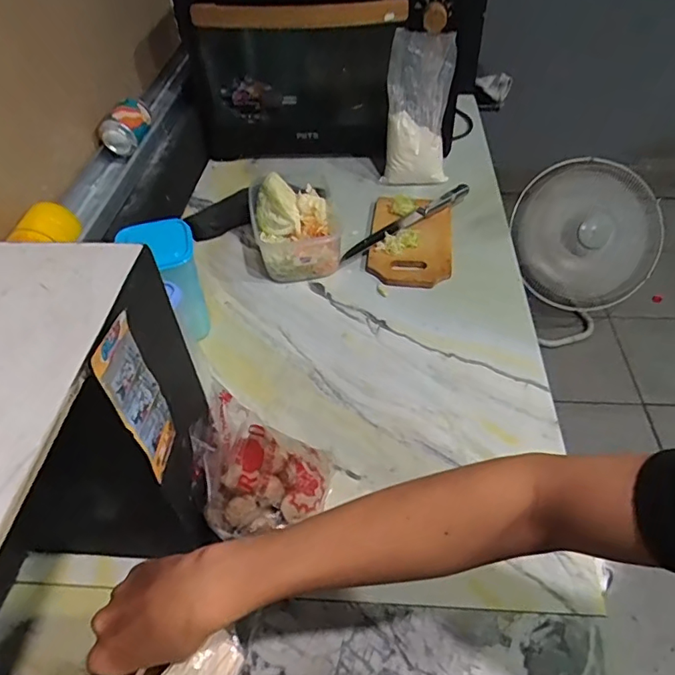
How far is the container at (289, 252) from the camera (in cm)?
85.7
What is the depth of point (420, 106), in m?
0.888
